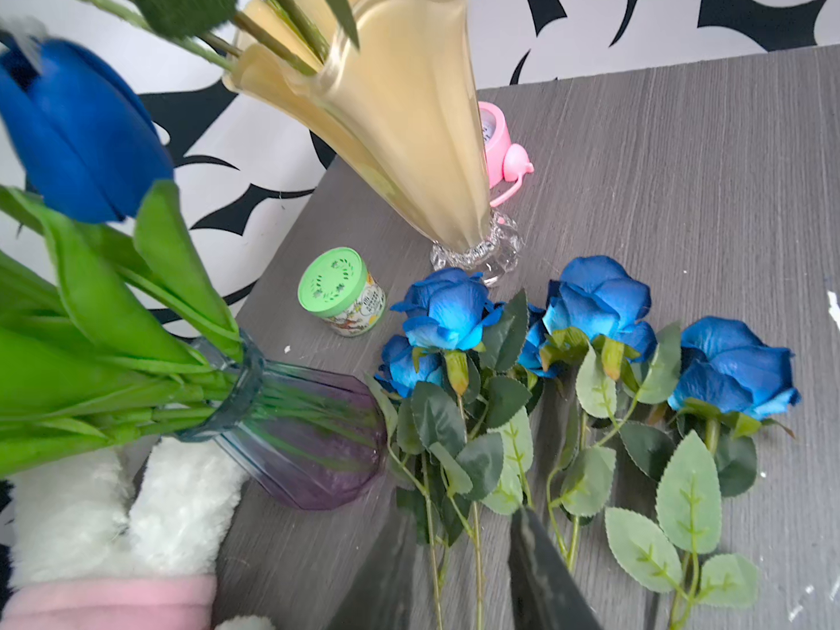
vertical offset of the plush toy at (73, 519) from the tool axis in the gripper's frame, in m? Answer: It's 0.149 m down.
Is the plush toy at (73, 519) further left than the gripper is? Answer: Yes
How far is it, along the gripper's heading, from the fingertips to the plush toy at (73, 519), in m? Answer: Estimated 0.114 m.
